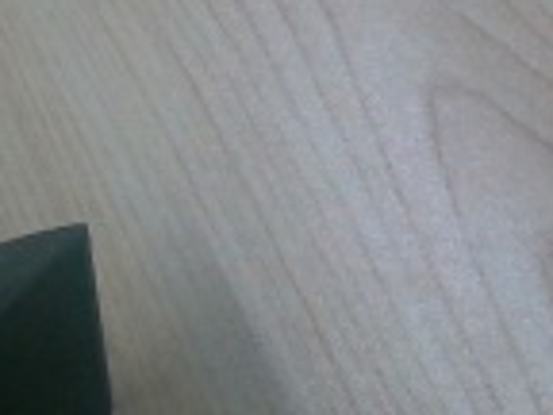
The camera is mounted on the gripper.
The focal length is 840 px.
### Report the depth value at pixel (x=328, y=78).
Its depth is about 0.126m.

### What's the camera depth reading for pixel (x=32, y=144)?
The camera is 0.129m from pixel (x=32, y=144).

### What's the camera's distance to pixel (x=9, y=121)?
Roughly 0.132m.

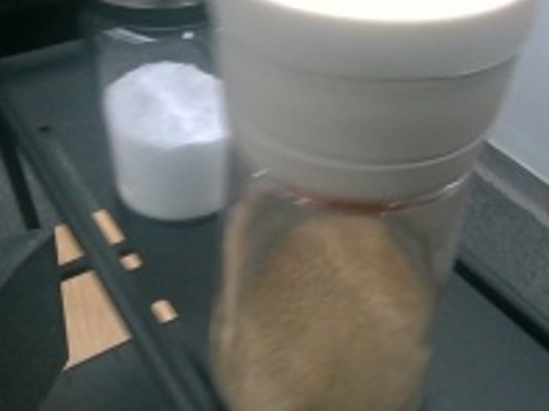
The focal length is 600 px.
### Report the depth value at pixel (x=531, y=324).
Its depth is about 0.268m.

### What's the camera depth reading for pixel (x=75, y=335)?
The camera is 0.547m from pixel (x=75, y=335).

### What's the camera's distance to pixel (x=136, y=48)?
Roughly 0.245m.

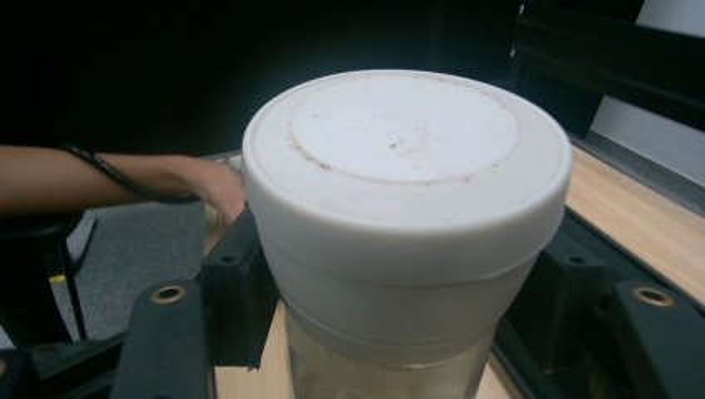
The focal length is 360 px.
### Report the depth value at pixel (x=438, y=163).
Its depth is about 0.061m.

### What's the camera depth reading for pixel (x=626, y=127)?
The camera is 1.496m from pixel (x=626, y=127).

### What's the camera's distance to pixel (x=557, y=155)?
Roughly 0.062m.

